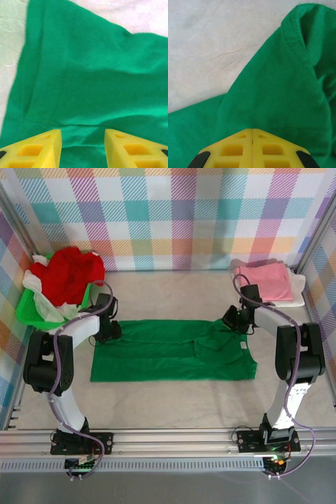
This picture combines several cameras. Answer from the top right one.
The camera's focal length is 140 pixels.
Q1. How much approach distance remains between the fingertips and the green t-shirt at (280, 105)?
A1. 1.8 centimeters ahead.

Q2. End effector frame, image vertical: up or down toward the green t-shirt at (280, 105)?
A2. Shift up.

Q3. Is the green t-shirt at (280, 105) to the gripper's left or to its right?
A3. Right, as far as I can tell.

